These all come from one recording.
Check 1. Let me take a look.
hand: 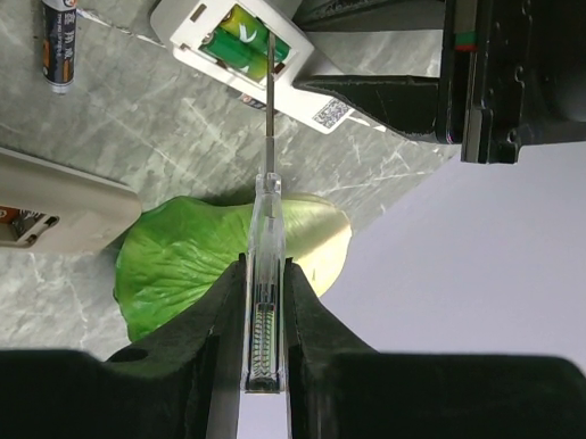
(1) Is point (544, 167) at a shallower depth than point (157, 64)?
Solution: No.
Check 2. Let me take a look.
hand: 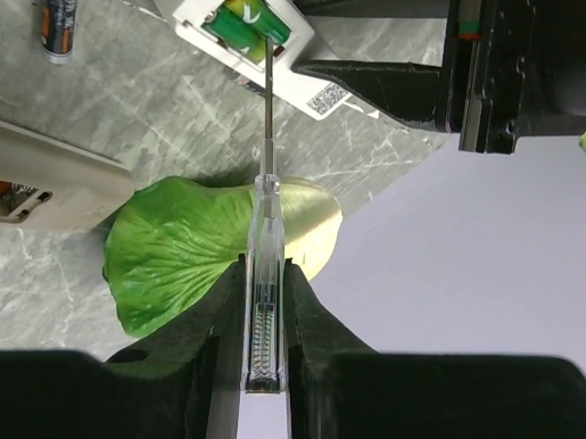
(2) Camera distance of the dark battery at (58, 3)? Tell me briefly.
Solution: Its depth is about 132mm.
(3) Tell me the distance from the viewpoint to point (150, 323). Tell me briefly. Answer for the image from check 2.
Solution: About 270mm.
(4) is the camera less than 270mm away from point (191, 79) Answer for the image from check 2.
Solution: Yes.
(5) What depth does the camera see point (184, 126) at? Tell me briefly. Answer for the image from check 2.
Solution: It's about 242mm away.
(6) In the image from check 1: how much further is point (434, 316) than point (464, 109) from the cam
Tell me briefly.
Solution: Depth difference is 528mm.
